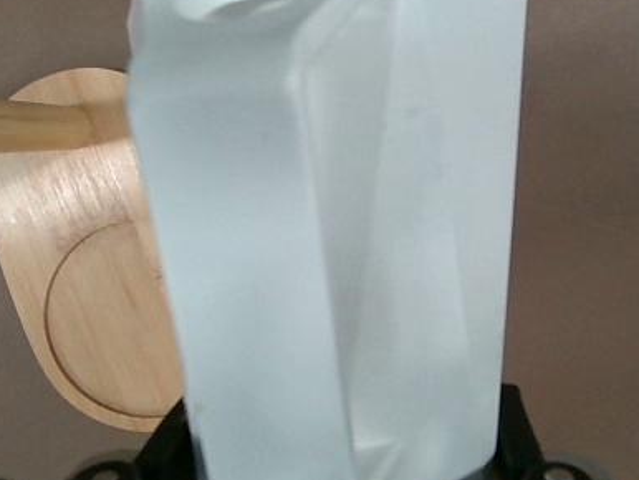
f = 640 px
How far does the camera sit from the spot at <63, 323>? about 40.1cm
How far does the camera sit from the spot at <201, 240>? about 10.1cm
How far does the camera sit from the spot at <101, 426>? about 41.9cm
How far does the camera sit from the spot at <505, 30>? about 11.8cm
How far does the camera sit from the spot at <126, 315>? about 39.7cm
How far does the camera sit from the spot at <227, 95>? about 9.1cm
